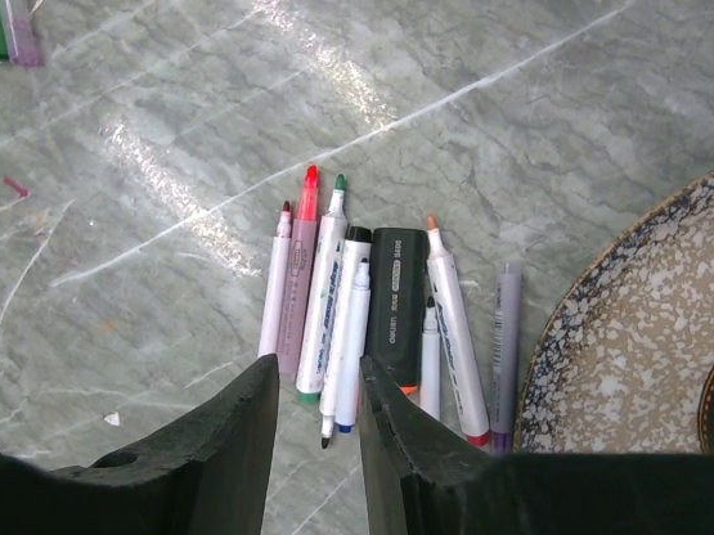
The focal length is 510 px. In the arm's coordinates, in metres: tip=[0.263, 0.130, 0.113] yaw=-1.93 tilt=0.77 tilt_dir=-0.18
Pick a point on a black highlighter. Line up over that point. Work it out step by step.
Black highlighter: at (399, 250)
Where the gripper would land: (355, 323)
Error right in the image ≈ 0.020 m
Error up in the image ≈ 0.033 m
Image right, in the arm's axes = (cos(yaw), sin(yaw)) = (cos(-1.93), sin(-1.93)) = (-0.352, -0.936)
Image up, in the arm's axes = (-sin(yaw), cos(yaw)) = (0.936, -0.352)
Move = error right * image right + error up * image up = 0.020 * (-0.352, -0.936) + 0.033 * (0.936, -0.352) = (0.024, -0.030) m
New position = tip + move = (0.263, 0.130) + (0.024, -0.030) = (0.287, 0.100) m
Length of the move = sqrt(0.024^2 + (-0.030)^2) = 0.038 m
Lined up already (within 0.02 m)? 0.038 >= 0.02, so no
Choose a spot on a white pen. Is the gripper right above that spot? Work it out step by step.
White pen: at (459, 354)
Where the gripper would land: (355, 323)
Error right in the image ≈ 0.048 m
Error up in the image ≈ -0.015 m
Image right, in the arm's axes = (cos(yaw), sin(yaw)) = (cos(-1.93), sin(-1.93)) = (-0.352, -0.936)
Image up, in the arm's axes = (-sin(yaw), cos(yaw)) = (0.936, -0.352)
Move = error right * image right + error up * image up = 0.048 * (-0.352, -0.936) + (-0.015) * (0.936, -0.352) = (-0.031, -0.040) m
New position = tip + move = (0.263, 0.130) + (-0.031, -0.040) = (0.232, 0.090) m
Length of the move = sqrt((-0.031)^2 + (-0.040)^2) = 0.051 m
Lined up (within 0.02 m)? 0.051 >= 0.02, so no
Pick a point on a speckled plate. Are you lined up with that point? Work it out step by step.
Speckled plate: at (631, 344)
Where the gripper would land: (355, 323)
Error right in the image ≈ 0.122 m
Error up in the image ≈ -0.007 m
Image right, in the arm's axes = (cos(yaw), sin(yaw)) = (cos(-1.93), sin(-1.93)) = (-0.352, -0.936)
Image up, in the arm's axes = (-sin(yaw), cos(yaw)) = (0.936, -0.352)
Move = error right * image right + error up * image up = 0.122 * (-0.352, -0.936) + (-0.007) * (0.936, -0.352) = (-0.049, -0.112) m
New position = tip + move = (0.263, 0.130) + (-0.049, -0.112) = (0.214, 0.018) m
Length of the move = sqrt((-0.049)^2 + (-0.112)^2) = 0.122 m
Lined up (within 0.02 m)? 0.122 >= 0.02, so no
